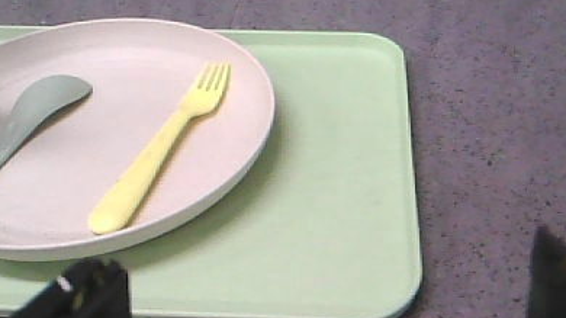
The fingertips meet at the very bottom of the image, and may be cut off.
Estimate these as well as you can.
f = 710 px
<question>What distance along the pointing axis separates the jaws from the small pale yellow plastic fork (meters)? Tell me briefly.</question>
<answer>Around 0.252 metres forward.</answer>
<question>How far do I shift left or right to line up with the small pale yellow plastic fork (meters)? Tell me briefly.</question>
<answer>Looks like 0.112 metres left.</answer>
